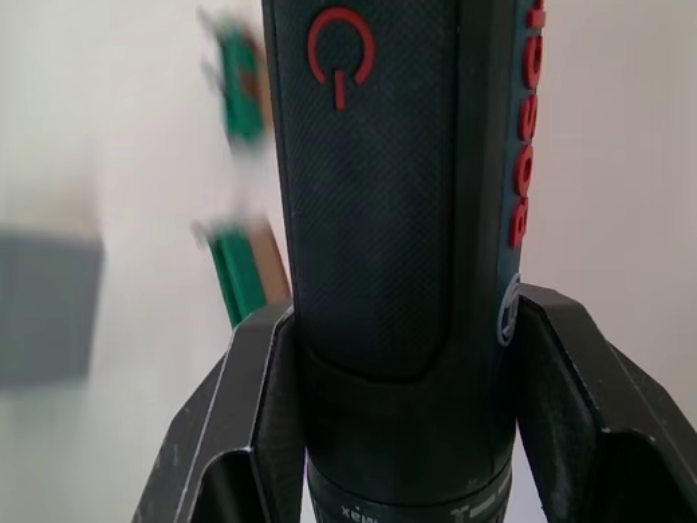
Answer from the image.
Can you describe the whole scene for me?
A black gripper is holding a dark, textured object with a red power-style symbol and raised red lettering along its side. Behind it is a pale, blurry surface with two green and brown items on it. A plain grey shape sits at the left edge.
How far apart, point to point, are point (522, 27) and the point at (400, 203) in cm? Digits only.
2.5
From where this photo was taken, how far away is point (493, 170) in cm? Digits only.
6.3
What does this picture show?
It shows a close-up of a dark device with red markings held between two black gripper fingers, with a few blurry objects on a pale surface behind it.
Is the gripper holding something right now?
Yes, a dark tool-like object.
